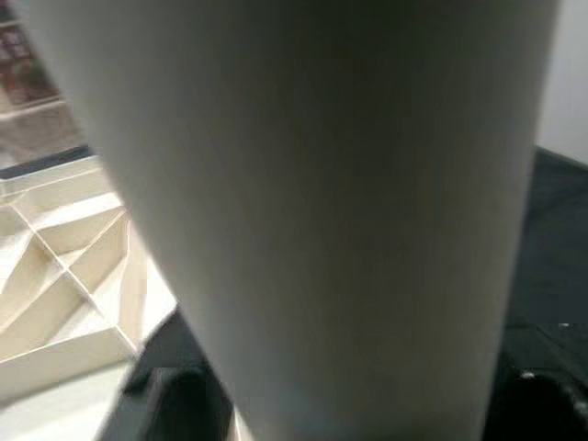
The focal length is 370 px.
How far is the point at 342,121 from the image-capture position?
0.04m

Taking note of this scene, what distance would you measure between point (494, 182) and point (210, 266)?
0.113ft

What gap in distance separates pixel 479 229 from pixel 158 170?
37mm

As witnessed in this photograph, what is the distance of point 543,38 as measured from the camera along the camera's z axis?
3.7cm

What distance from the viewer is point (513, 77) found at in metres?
0.04

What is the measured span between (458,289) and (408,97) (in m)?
0.03

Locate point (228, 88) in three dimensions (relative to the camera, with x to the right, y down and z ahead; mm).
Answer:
(-6, -11, 33)

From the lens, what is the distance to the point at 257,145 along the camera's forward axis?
3.6cm

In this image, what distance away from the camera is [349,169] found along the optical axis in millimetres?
37

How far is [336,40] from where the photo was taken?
0.03 meters

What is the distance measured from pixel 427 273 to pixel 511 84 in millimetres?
22

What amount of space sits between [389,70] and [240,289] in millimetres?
30

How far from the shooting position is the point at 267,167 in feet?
0.12

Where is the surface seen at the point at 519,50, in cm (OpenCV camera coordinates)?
(2.2, -1.6, 3.6)

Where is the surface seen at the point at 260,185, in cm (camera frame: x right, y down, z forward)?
(-0.3, -0.3, 3.8)

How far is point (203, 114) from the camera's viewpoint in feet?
0.11

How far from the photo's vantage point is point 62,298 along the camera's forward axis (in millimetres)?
302

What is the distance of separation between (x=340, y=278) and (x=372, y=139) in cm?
1.7
